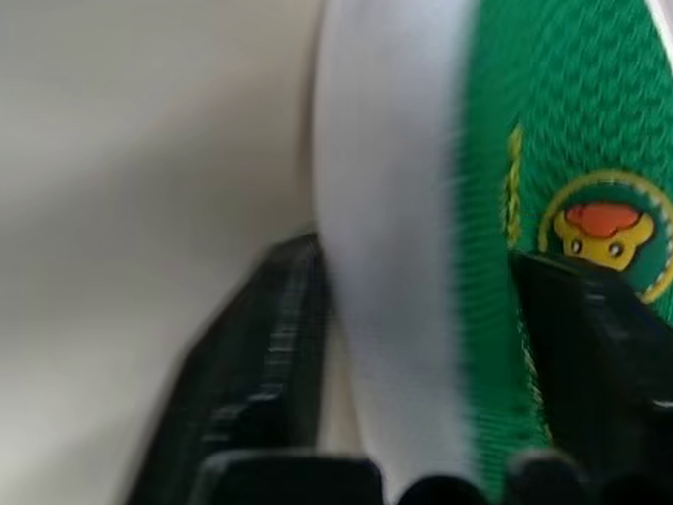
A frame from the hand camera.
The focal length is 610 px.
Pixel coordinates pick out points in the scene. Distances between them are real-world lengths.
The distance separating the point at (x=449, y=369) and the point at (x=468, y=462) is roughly 1.5 centimeters.
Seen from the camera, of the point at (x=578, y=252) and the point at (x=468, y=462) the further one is the point at (x=578, y=252).
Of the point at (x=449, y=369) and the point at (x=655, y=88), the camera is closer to the point at (x=449, y=369).
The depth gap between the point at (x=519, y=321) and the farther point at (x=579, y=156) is 2.3 centimeters.
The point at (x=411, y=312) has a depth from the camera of 8.7 centimeters.
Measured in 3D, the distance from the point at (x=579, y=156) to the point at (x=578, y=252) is 2.0 centimeters.
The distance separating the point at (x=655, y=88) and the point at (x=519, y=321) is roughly 6.3 centimeters.
